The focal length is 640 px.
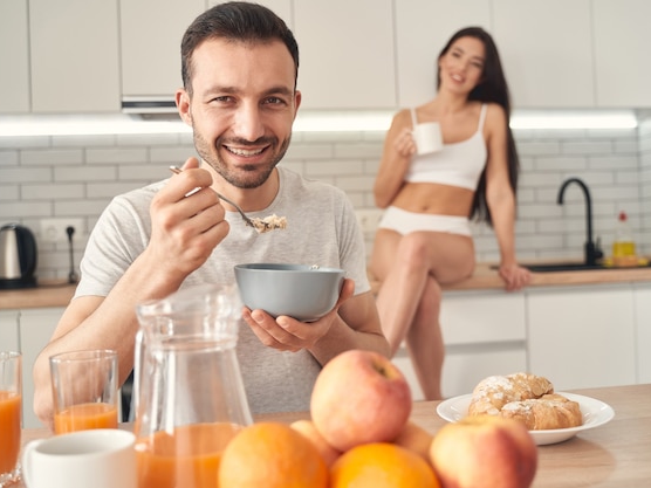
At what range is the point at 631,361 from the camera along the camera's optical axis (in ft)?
8.59

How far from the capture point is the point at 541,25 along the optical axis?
2854 mm

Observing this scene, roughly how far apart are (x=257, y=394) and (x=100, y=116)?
191 cm

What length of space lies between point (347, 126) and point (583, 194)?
1.28 meters

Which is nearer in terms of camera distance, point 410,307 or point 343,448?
point 343,448

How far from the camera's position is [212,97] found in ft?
4.03

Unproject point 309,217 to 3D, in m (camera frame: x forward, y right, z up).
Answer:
(1.42, -0.03, 0.06)

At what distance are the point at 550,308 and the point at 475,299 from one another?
0.32m

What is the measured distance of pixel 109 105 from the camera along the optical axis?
8.65 ft

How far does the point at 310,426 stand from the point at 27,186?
9.00ft

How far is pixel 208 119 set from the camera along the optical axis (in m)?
1.25

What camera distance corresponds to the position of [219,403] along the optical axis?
530 millimetres

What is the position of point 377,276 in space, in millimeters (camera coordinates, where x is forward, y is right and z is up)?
(2579, 210, -132)

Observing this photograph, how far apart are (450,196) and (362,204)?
1.83ft

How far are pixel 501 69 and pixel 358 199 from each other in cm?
87

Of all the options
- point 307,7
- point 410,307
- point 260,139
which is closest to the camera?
point 260,139

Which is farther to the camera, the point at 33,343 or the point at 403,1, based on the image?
the point at 403,1

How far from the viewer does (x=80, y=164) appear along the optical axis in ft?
9.64

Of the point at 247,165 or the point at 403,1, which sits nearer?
the point at 247,165

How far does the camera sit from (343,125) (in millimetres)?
3021

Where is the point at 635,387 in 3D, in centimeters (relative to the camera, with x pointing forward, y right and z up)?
(114, 55, -26)

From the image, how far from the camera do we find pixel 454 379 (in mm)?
2481

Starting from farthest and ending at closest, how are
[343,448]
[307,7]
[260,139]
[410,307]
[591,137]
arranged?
[591,137], [307,7], [410,307], [260,139], [343,448]
